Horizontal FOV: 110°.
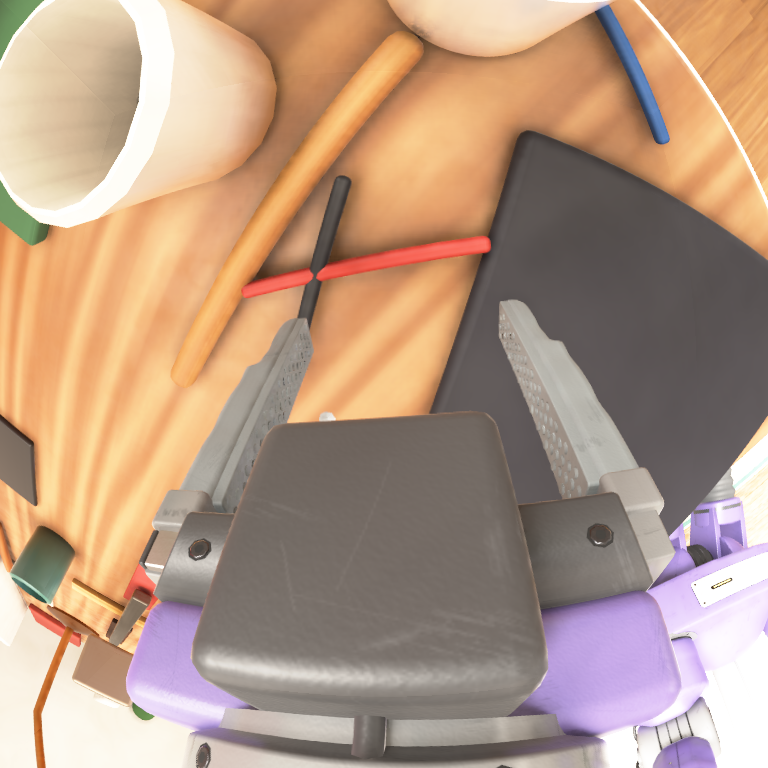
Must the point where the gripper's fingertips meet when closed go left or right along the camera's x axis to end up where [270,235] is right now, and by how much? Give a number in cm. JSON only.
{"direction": "left", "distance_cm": 6.3}

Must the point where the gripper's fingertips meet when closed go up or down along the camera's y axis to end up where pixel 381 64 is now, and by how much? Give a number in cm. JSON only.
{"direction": "up", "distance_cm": 11.1}

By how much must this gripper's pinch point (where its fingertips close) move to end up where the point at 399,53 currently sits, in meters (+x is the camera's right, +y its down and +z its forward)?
(-0.002, -0.115, -0.039)

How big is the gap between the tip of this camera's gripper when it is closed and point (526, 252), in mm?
75

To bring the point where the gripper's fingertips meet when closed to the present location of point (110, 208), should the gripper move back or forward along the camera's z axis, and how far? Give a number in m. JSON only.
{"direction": "back", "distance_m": 0.073}

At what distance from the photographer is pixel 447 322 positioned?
0.219 meters

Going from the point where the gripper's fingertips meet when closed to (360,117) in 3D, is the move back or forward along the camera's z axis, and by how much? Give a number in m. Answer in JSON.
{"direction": "back", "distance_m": 0.019}

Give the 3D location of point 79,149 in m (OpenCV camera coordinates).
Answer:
(-0.130, -0.100, 0.113)

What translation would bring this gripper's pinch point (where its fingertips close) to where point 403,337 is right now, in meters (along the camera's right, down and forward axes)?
(0.003, -0.002, 0.059)

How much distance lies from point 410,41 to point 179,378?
22.3 cm

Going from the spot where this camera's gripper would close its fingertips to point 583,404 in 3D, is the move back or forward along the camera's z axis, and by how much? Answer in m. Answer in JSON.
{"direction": "back", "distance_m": 0.071}

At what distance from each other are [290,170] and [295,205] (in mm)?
18

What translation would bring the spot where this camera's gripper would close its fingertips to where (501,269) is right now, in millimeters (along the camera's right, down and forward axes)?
(50, -32, 19)

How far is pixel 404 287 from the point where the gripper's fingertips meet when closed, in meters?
0.050

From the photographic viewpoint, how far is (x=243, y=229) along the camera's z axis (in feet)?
0.632

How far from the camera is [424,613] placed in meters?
0.029

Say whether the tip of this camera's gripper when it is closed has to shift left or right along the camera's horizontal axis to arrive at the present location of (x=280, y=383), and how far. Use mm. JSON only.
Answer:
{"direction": "left", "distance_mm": 42}

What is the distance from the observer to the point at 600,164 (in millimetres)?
151

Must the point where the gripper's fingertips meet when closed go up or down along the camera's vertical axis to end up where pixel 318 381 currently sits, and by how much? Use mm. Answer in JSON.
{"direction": "down", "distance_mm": 23}
